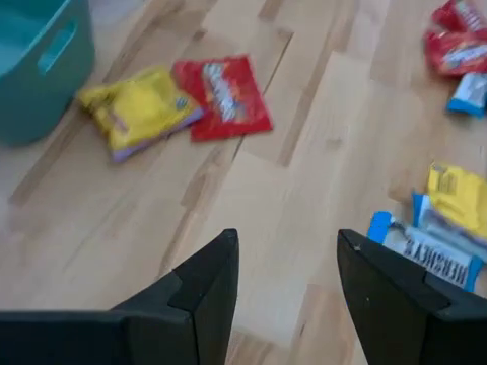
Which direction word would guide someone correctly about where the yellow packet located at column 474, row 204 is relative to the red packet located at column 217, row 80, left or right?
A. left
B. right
B
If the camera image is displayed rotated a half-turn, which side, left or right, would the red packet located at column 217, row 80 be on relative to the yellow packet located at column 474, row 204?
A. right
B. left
A
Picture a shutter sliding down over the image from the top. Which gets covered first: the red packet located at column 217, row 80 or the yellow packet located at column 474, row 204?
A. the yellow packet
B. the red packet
B
